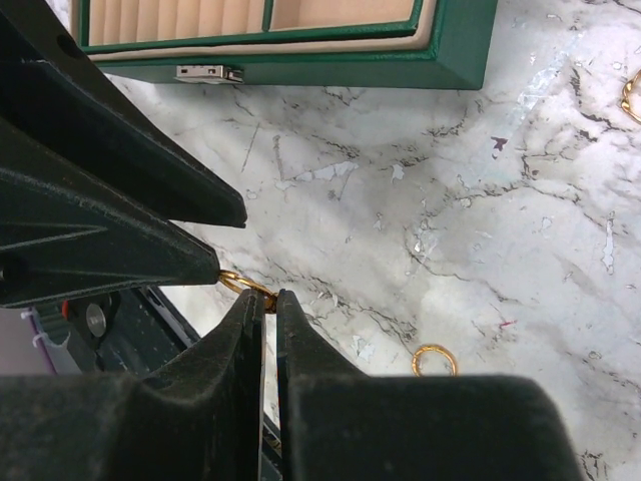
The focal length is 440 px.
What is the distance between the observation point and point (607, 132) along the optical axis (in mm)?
170

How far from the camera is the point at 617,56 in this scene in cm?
16.6

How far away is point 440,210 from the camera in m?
0.21

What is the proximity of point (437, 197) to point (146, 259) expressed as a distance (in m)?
0.13

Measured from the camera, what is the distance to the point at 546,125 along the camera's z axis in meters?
0.18

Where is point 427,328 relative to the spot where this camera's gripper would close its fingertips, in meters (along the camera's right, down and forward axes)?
(0.068, 0.023, 0.067)

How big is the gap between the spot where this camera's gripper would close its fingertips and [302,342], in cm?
5.6

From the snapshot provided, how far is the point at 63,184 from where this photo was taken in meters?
0.11

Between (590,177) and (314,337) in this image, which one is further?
(590,177)

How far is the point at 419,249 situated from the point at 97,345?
0.32 m

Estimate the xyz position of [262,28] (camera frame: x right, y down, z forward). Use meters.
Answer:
(-0.024, -0.089, 0.180)

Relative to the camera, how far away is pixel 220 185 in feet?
0.49

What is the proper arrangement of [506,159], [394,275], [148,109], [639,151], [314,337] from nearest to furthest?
[314,337] < [639,151] < [506,159] < [394,275] < [148,109]

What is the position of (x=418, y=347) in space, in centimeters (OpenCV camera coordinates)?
(4.8, 5.3, 21.9)

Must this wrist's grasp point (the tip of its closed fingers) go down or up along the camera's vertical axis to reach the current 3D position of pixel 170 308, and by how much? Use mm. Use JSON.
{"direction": "down", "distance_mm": 32}

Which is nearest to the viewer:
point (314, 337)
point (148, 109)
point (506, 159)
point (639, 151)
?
point (314, 337)

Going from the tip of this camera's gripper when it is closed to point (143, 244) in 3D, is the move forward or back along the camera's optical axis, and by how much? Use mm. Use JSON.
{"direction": "back", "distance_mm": 21}

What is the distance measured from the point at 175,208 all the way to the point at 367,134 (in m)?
0.11

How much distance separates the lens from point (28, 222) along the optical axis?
0.12 m

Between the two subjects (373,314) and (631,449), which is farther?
(373,314)

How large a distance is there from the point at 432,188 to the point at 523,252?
0.156ft

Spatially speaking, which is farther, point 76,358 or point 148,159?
point 76,358

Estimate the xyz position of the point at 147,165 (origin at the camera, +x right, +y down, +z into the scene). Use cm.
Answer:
(-5.8, -2.5, 14.3)

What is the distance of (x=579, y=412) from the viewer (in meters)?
0.18

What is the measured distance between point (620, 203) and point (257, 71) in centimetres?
16.0

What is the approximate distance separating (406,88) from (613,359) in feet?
0.47

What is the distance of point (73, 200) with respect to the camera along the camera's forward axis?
0.12 m
